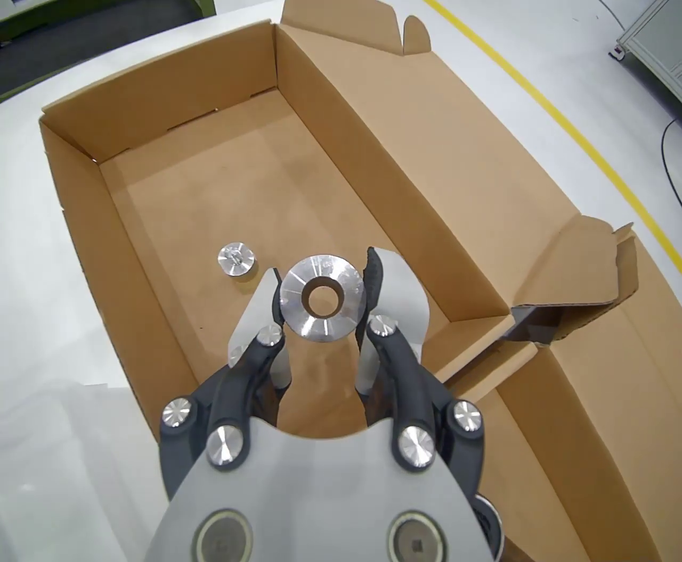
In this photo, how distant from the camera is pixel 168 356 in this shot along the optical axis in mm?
181

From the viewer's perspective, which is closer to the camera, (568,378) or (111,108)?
(568,378)

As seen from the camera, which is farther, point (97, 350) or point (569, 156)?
point (569, 156)

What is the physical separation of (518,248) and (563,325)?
6.4 cm

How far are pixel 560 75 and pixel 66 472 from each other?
2.344m

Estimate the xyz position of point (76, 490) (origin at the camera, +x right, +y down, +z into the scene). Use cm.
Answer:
(-19.1, 16.5, 17.1)

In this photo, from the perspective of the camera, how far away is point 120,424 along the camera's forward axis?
0.186 m

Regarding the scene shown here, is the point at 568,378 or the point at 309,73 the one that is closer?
the point at 568,378

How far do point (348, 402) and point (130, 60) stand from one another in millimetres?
447

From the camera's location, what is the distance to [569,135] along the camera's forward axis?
3.863ft

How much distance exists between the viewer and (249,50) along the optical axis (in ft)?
0.766

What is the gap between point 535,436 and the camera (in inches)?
7.42

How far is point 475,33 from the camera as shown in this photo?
135.2 centimetres

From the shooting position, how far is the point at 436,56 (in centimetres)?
35.2

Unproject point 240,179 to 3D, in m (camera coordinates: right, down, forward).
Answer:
(-0.088, -0.090, 0.246)

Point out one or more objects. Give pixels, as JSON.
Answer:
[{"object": "shiny metal ring", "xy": [297, 307]}]

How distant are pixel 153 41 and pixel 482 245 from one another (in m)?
0.443

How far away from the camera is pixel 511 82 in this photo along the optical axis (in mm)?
1246
